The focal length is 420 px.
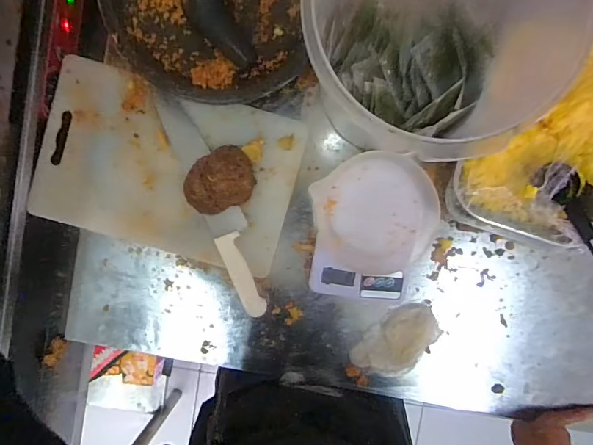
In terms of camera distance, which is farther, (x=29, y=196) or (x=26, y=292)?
(x=26, y=292)

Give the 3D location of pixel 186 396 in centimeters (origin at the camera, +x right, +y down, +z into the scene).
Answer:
(-41.0, 64.8, 153.6)

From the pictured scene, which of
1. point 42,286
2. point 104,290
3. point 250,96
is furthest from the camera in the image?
point 42,286

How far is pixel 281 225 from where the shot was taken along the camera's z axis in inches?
23.98

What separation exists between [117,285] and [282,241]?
0.254 metres

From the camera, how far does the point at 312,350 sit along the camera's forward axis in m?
0.618

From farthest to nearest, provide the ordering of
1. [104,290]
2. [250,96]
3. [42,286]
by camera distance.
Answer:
[42,286], [104,290], [250,96]

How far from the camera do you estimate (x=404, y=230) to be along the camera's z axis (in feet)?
1.887

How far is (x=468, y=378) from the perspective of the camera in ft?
2.067

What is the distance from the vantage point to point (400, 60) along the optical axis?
537mm

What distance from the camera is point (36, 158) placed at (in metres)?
0.593

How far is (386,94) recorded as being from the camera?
0.533 metres

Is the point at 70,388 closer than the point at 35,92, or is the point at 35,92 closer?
the point at 35,92

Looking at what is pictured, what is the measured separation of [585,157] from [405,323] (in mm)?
327

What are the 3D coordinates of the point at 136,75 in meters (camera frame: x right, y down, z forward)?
(-0.220, -0.201, 0.584)

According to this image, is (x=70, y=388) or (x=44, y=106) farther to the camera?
(x=70, y=388)

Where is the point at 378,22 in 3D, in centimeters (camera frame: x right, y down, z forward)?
(10.5, -25.5, 54.8)

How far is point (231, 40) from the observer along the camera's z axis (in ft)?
1.835

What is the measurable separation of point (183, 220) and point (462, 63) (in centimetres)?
43.1

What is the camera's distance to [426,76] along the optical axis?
0.539 meters

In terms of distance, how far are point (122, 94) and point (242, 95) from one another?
17.6 cm

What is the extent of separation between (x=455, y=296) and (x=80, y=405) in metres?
0.672

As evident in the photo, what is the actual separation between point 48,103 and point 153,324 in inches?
13.82
